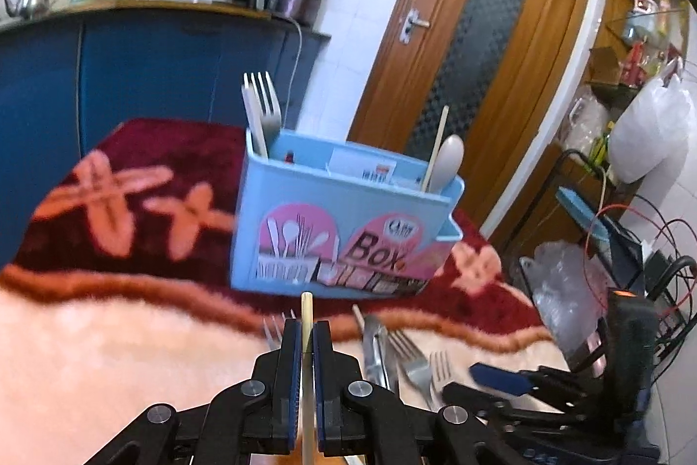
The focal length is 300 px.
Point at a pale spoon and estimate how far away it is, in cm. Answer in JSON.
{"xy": [447, 159], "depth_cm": 24.6}
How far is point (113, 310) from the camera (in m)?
0.173
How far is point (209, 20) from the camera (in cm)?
61.2
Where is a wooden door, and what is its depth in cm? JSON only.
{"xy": [479, 26], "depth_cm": 92.2}
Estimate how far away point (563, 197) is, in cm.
44.6
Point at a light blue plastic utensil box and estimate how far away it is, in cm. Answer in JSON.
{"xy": [341, 218], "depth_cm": 19.3}
